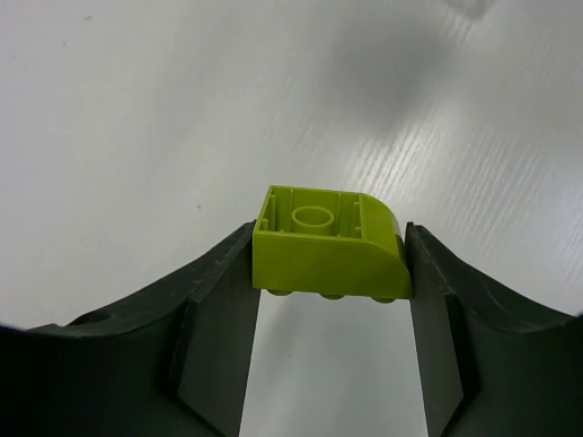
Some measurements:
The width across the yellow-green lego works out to 44 millimetres.
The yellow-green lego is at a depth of 123 millimetres.
